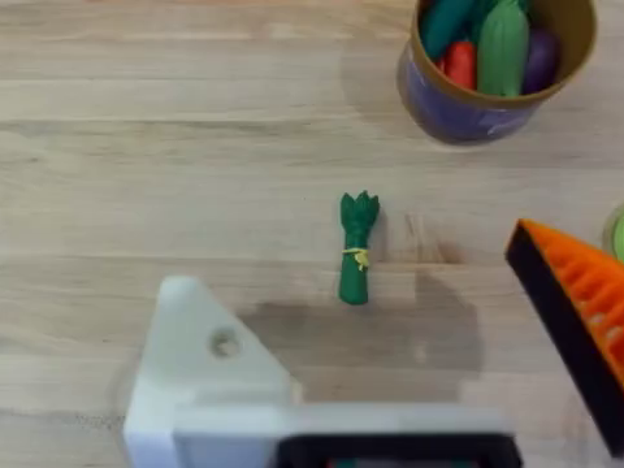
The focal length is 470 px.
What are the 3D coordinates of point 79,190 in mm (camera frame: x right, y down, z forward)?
(-231, -43, 460)

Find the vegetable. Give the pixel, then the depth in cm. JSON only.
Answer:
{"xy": [358, 250], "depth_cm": 42.5}

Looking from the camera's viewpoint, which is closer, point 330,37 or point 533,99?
point 533,99

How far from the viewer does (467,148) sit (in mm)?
471

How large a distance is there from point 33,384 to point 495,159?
475 millimetres

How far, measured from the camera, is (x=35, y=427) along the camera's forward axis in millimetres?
397

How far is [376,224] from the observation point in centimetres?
44.8

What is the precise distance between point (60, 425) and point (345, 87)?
41.6 cm

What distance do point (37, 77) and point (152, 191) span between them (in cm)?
19.3

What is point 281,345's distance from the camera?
0.417 meters

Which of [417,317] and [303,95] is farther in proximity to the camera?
[303,95]

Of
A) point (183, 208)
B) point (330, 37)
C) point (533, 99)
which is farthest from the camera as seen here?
point (330, 37)

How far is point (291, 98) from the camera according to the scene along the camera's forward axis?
19.23 inches

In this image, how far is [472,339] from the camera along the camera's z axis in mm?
418

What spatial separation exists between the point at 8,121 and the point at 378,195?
39.2cm

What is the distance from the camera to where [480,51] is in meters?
0.407

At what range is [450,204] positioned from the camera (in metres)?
0.454

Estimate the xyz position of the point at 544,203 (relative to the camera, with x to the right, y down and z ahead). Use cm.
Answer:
(21.5, -2.8, 45.3)
